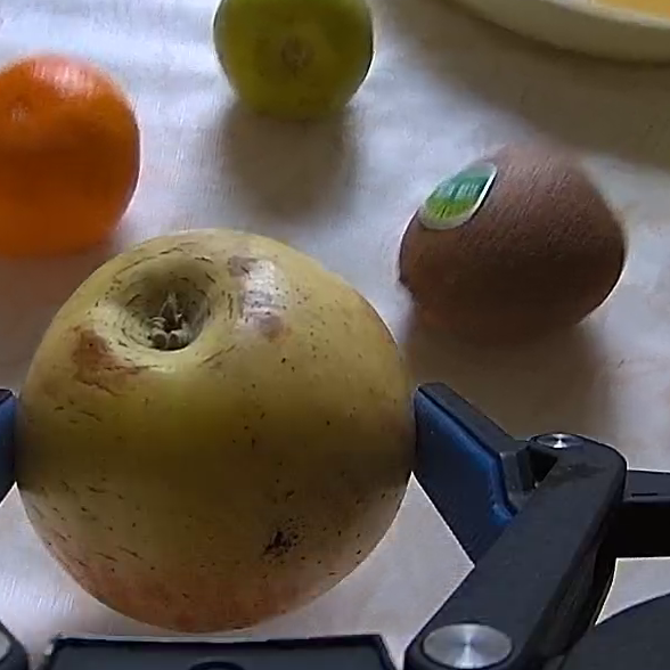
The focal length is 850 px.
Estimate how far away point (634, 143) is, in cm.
27.3
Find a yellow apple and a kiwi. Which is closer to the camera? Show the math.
Yellow apple: pixel (212, 449), depth ≈ 11.4 cm
Kiwi: pixel (515, 248), depth ≈ 19.6 cm
Compare the depths: 11.4 < 19.6
Closer: yellow apple
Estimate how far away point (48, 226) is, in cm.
21.7
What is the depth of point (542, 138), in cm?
27.3
